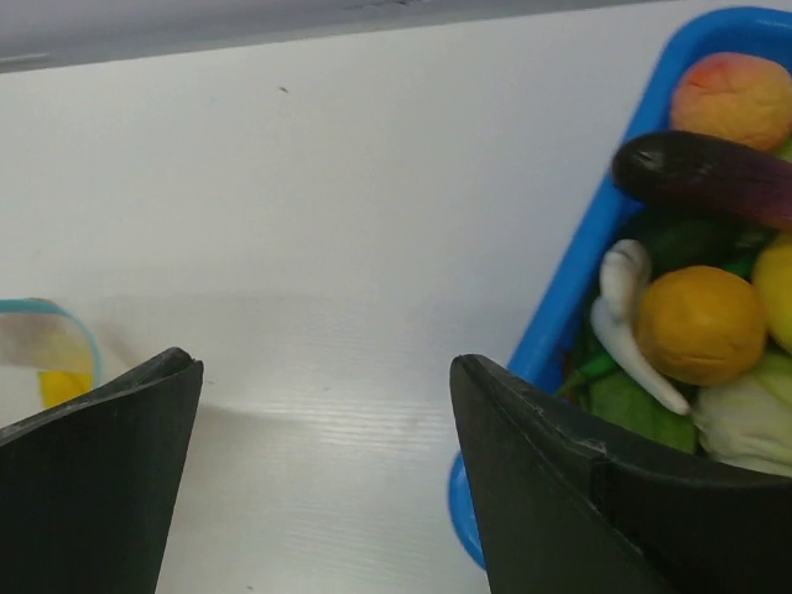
**Question:** Tell me the gap between the fingertips and the green cabbage seen at (777, 420).
A: 26.7 cm
B: 47.6 cm
**Answer:** A: 26.7 cm

